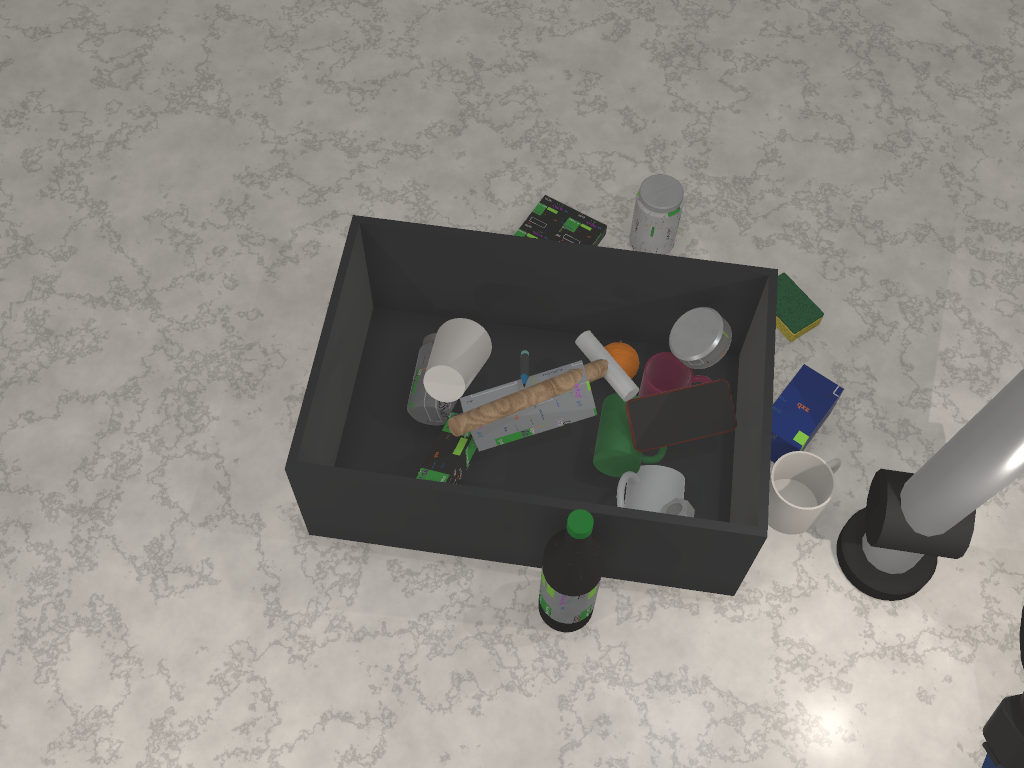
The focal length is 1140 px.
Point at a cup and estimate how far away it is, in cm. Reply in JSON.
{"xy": [456, 358], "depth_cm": 154.7}
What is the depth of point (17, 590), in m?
1.572
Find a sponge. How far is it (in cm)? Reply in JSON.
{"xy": [795, 310], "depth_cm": 177.7}
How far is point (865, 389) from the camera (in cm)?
174.6
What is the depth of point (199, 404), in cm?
171.7
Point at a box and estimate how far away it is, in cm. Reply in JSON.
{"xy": [535, 414], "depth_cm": 156.0}
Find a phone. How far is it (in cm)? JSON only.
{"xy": [681, 415], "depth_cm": 157.5}
